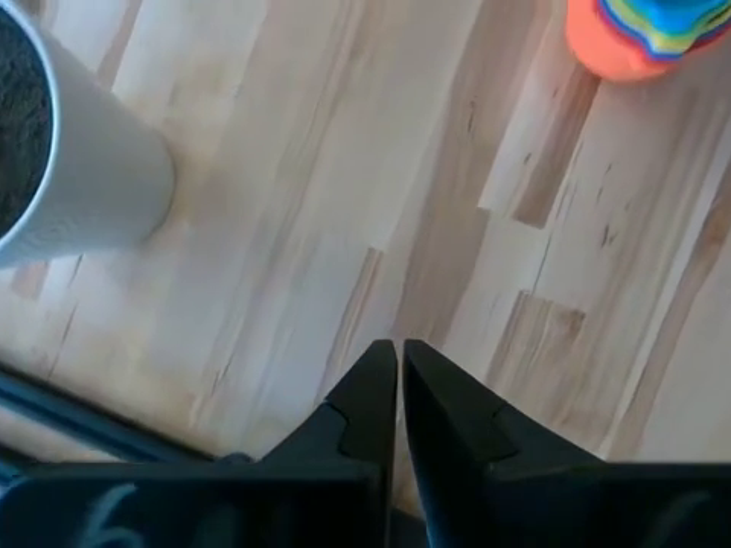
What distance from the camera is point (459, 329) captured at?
321 mm

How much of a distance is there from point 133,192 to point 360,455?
10.46 inches

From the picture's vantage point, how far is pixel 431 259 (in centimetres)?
32.3

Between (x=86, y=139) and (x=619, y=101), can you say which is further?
(x=619, y=101)

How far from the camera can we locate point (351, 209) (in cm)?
32.8

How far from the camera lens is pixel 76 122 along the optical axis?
213mm

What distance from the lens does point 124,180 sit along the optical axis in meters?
0.26

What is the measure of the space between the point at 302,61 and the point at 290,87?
1.9cm

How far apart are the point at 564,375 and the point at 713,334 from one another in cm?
9.3

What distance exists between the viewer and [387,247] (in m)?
0.33

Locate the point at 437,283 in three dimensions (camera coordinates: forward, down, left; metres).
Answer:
(0.322, 0.006, -0.047)

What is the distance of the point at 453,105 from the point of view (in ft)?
1.05

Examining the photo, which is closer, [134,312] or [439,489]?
[439,489]

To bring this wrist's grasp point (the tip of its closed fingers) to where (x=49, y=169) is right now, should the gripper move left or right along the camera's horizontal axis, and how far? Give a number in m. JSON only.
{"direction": "left", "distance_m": 0.139}

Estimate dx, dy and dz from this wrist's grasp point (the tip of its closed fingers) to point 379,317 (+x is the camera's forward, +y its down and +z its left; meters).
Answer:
(0.217, 0.009, -0.001)

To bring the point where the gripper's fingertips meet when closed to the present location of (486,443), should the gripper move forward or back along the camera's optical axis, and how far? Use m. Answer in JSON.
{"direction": "back", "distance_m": 0.046}

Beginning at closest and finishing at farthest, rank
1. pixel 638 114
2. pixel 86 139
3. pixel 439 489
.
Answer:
pixel 439 489, pixel 86 139, pixel 638 114

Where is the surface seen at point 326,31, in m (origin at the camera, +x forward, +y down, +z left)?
(0.329, -0.162, 0.026)

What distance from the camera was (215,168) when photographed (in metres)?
0.34

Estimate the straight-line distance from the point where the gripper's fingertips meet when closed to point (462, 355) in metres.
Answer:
0.22

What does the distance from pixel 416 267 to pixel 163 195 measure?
17.3cm

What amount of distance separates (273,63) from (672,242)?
28.3 cm

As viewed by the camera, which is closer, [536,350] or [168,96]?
[536,350]

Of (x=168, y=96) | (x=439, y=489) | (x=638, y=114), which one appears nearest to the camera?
(x=439, y=489)

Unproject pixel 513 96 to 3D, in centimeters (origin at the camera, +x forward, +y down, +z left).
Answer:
(31.7, -11.3, -9.5)

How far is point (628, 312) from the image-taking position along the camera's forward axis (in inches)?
12.21

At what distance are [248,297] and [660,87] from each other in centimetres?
29.5
